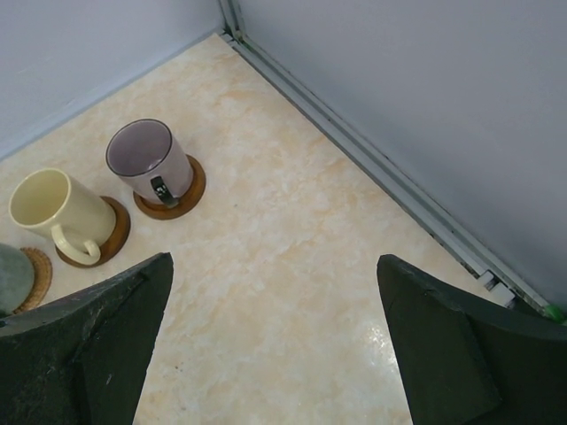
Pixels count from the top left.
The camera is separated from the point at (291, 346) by 39.8 cm.
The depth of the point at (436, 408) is 9.7 cm.
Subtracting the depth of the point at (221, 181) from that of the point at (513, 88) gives -22.9 cm.
